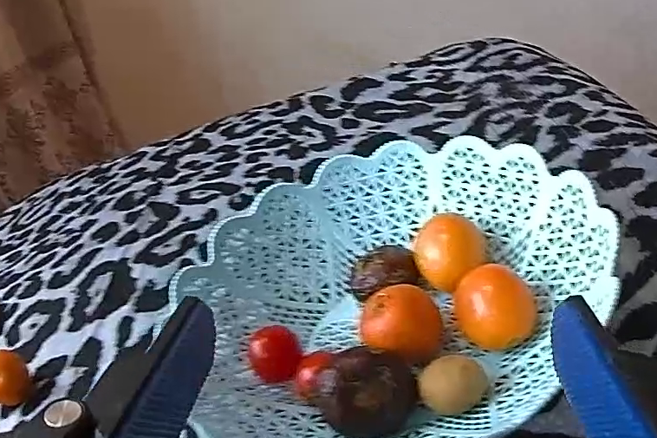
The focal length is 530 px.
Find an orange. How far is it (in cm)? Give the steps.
Pixel: (492, 303)
Opposite edges: (458, 327), (529, 287)
Size in pixels = √((529 − 458)² + (327 − 287)²) = 81 px
True size ≈ 3.7 cm
Distance = focal length × true size ÷ size in pixels = 530 × 3.7 ÷ 81 = 24.2 cm
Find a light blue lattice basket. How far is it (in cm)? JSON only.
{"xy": [280, 257], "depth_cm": 31.0}
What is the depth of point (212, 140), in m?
0.578
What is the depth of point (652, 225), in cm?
27.1
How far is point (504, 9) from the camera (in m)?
1.227
